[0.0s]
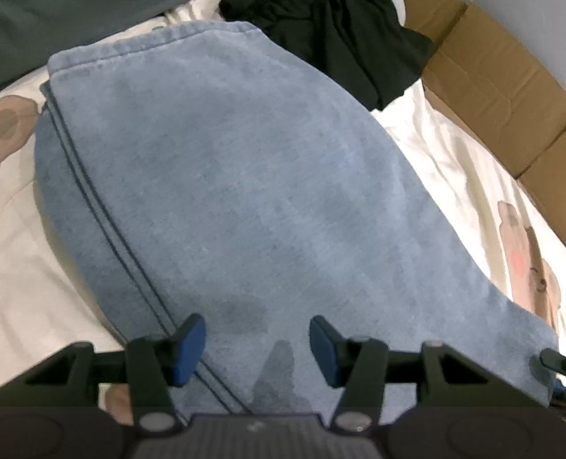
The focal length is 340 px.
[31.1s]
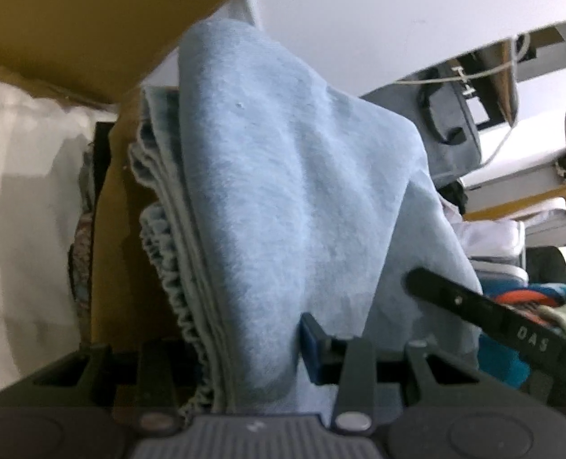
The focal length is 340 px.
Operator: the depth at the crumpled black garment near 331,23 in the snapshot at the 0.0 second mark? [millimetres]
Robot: around 334 mm
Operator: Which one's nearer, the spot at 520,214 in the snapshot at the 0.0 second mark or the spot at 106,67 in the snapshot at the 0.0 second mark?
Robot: the spot at 106,67 in the snapshot at the 0.0 second mark
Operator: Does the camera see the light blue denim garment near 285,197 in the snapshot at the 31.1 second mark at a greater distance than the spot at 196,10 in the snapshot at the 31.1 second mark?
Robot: no
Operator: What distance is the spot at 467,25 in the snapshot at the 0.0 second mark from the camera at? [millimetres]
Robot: around 474 mm
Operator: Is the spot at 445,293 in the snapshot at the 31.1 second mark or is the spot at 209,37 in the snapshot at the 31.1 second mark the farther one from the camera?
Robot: the spot at 445,293 in the snapshot at the 31.1 second mark
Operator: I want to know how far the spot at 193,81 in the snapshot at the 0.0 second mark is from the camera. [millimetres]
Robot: around 208 mm
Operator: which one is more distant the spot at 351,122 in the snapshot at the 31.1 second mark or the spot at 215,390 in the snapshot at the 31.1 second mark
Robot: the spot at 351,122 in the snapshot at the 31.1 second mark
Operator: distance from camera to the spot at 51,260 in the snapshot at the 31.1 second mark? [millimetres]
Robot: around 183 mm
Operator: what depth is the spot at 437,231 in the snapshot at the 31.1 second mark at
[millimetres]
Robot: around 198 mm
